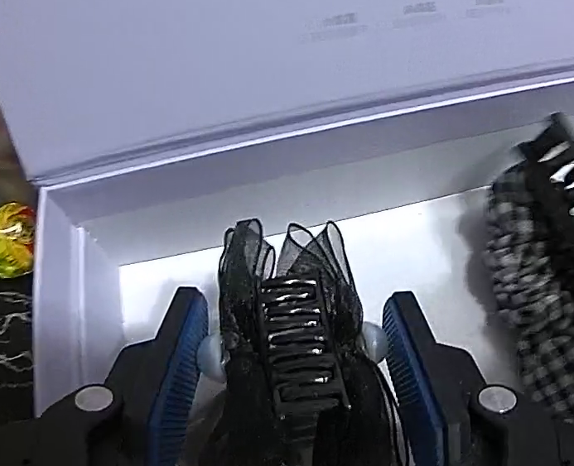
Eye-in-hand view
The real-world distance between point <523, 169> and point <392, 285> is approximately 57 millimeters.
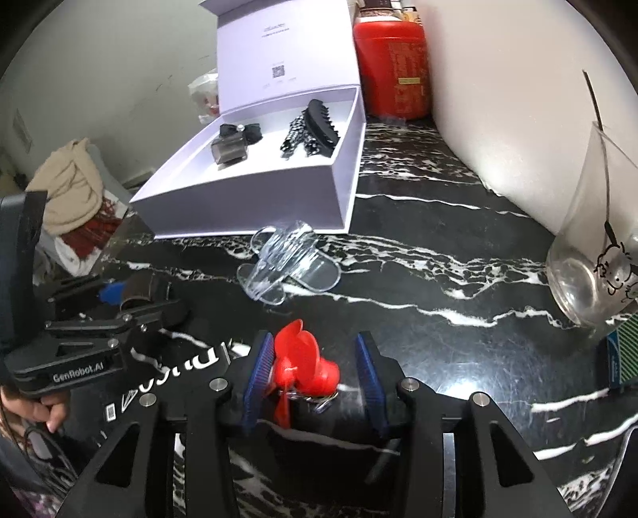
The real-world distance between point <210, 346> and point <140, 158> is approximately 986 millimeters.
